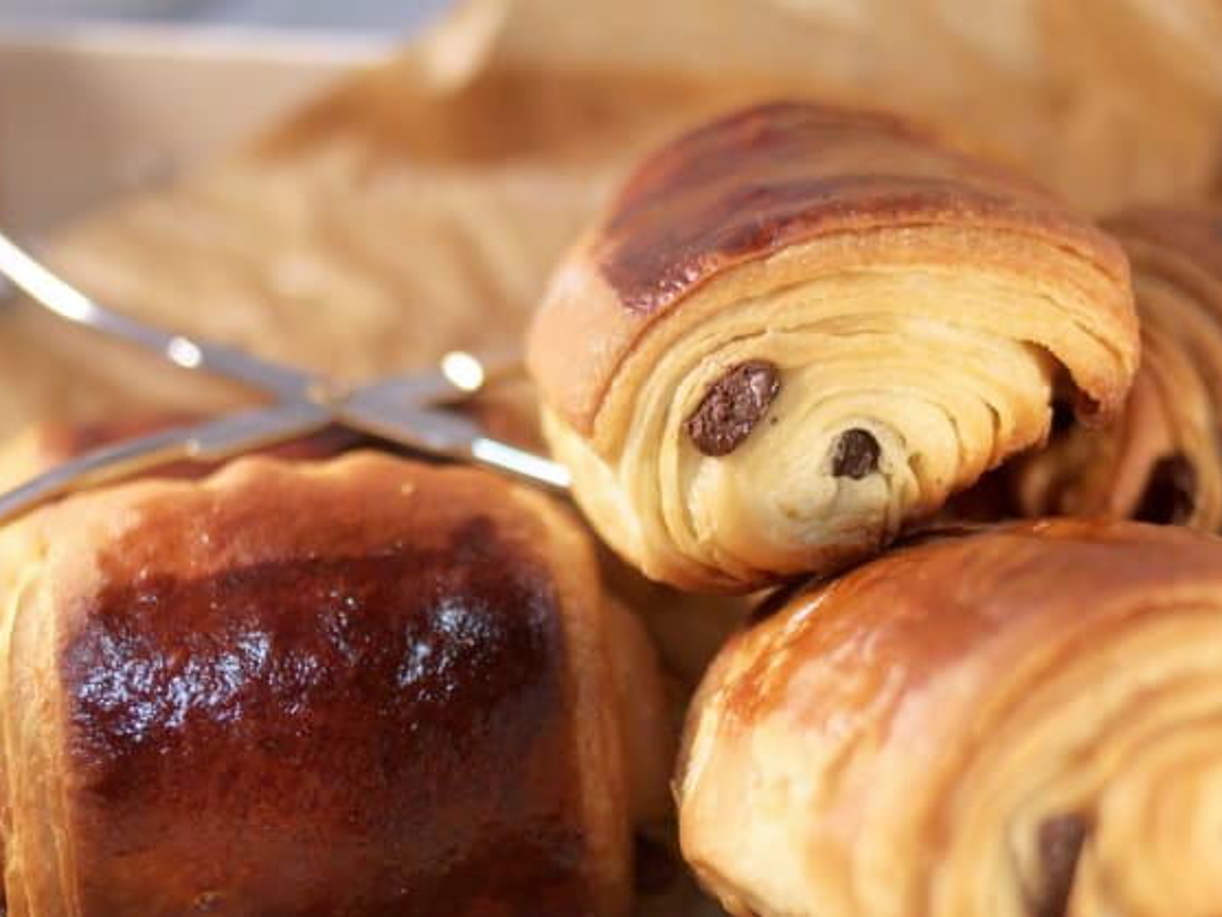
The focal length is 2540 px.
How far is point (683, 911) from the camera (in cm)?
35.8
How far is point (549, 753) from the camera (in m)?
0.334
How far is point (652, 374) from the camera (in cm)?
31.4
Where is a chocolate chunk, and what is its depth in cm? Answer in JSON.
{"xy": [1058, 869], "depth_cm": 28.0}
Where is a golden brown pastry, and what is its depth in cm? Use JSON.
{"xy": [303, 716], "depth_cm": 32.7}
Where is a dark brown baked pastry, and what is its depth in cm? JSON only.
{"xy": [815, 341], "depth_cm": 31.5}
